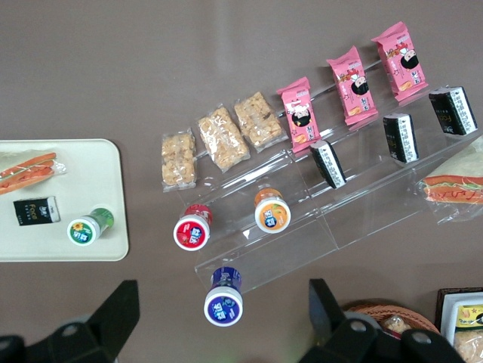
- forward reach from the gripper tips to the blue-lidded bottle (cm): 23.4
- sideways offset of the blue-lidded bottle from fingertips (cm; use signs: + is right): -2.0
